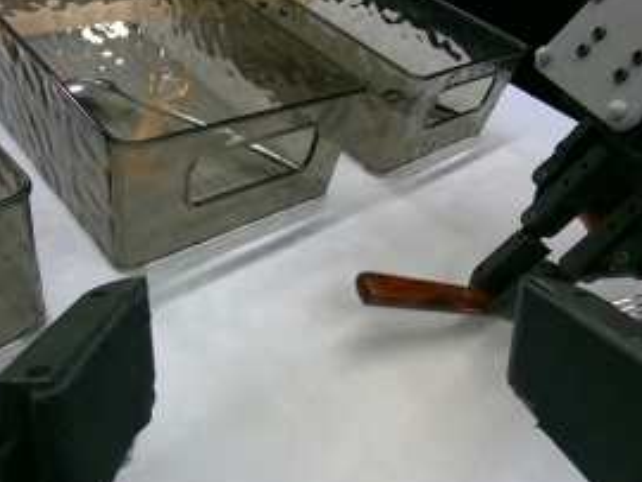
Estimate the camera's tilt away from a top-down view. 50°
